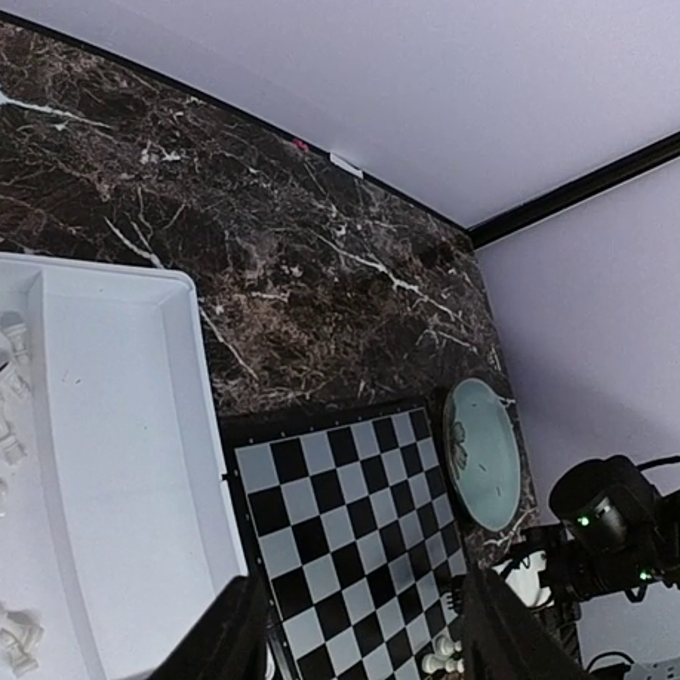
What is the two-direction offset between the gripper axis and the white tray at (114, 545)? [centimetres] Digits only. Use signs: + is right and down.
[-14, 14]
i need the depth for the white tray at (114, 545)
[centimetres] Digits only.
26
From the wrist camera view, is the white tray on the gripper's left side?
Yes
